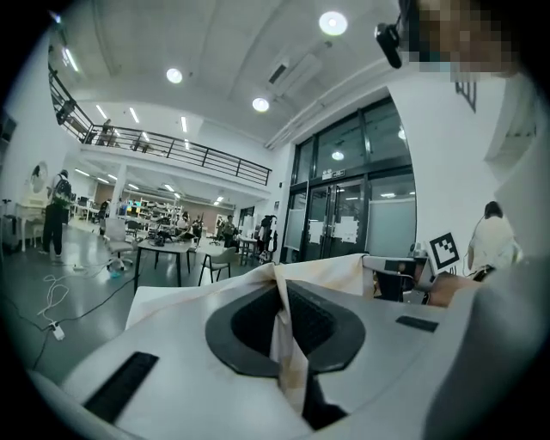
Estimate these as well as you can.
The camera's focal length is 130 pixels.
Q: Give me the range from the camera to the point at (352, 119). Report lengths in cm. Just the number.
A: 271.3
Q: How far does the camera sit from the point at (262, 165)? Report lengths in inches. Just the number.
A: 202.0
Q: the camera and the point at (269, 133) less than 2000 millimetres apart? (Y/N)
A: N
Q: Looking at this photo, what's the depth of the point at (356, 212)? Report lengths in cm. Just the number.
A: 243.0
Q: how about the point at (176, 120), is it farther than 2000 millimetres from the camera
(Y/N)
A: Y
